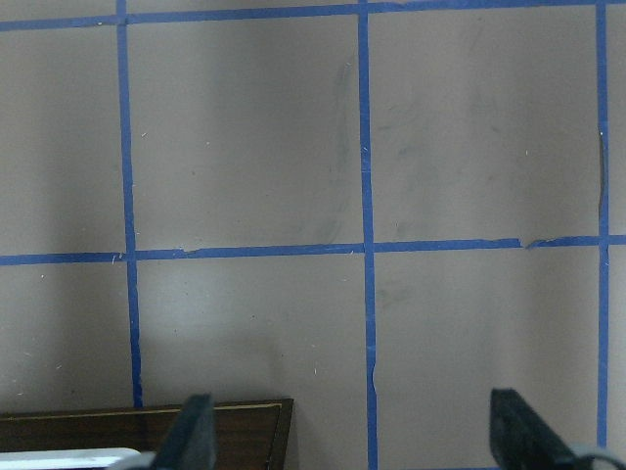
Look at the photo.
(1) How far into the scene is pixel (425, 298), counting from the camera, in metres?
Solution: 0.466
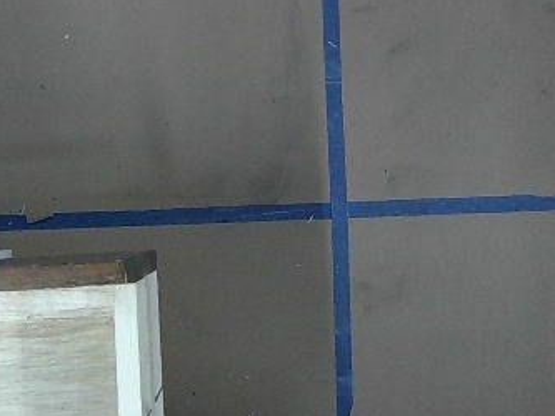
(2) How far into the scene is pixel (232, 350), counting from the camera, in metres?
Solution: 0.476
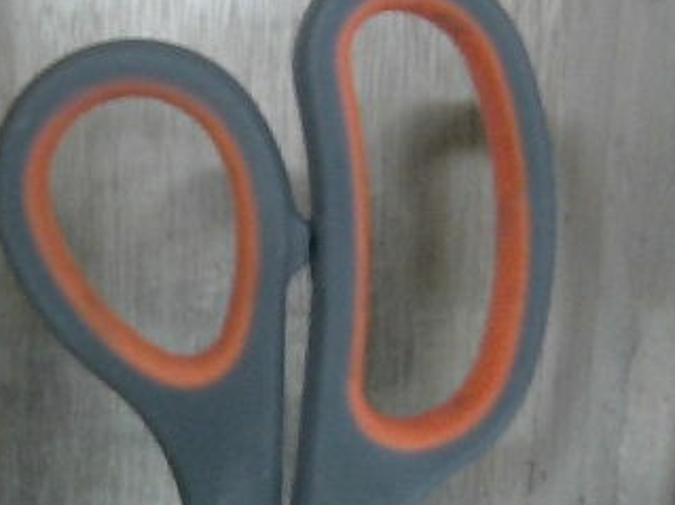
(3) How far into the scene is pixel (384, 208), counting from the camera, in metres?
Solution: 0.187
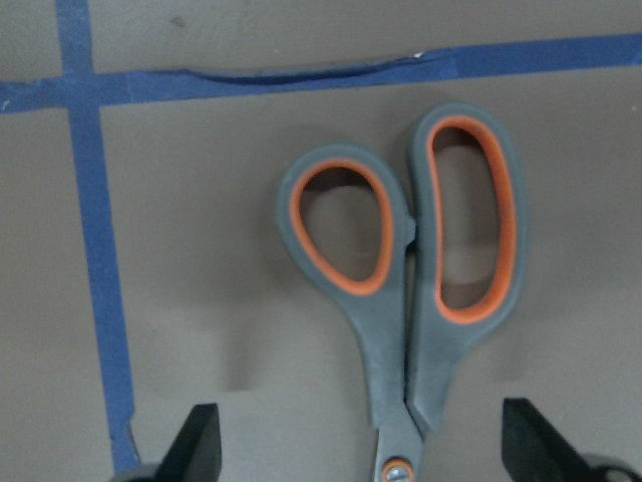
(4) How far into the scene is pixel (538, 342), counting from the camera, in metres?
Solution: 0.159
